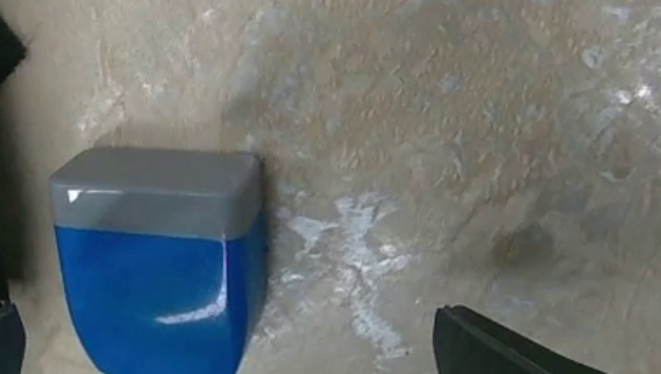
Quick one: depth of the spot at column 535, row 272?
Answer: around 0.167 m
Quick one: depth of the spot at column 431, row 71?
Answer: around 0.154 m
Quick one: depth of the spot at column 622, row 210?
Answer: around 0.159 m
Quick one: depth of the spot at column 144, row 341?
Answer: around 0.163 m
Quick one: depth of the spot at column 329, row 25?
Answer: around 0.153 m
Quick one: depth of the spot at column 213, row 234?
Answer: around 0.152 m
